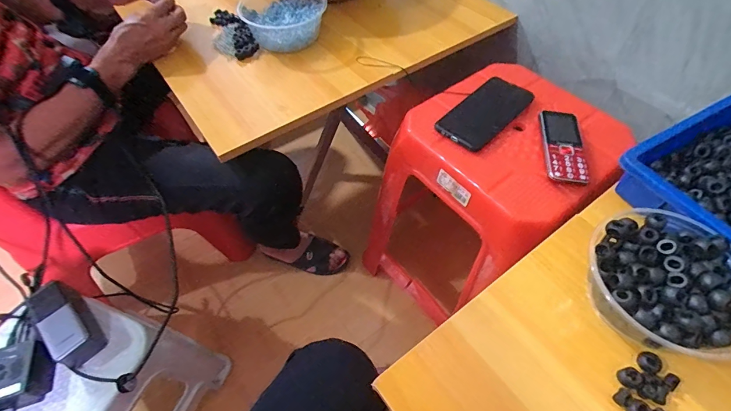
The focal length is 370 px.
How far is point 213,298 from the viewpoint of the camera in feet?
3.048

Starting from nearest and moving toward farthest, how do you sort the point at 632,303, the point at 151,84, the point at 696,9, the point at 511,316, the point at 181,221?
the point at 632,303
the point at 511,316
the point at 696,9
the point at 151,84
the point at 181,221

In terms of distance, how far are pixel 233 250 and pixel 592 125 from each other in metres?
0.817

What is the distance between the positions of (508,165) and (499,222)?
0.280 feet

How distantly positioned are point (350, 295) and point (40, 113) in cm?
65.8

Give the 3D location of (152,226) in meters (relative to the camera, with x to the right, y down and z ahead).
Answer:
(-0.440, 0.043, 0.761)

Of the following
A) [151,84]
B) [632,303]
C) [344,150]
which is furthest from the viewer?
[344,150]

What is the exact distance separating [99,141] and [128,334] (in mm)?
325

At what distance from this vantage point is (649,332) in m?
0.296

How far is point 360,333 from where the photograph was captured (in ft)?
2.771

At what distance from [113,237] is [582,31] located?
94.5 cm

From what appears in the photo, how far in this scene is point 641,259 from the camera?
327mm

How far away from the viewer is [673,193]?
37.9cm

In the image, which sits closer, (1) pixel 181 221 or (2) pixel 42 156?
(2) pixel 42 156

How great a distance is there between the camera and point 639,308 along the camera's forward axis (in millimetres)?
303

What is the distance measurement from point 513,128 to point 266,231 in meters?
0.646

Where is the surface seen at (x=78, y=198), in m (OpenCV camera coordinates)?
(-0.488, -0.012, 0.628)

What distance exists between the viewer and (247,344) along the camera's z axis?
0.854 metres

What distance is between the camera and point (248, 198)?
823mm

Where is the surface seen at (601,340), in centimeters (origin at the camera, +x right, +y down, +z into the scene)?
(21.5, 12.3, 33.7)

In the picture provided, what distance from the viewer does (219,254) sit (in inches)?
40.94

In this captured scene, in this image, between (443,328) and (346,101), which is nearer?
(443,328)

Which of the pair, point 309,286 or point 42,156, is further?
point 309,286
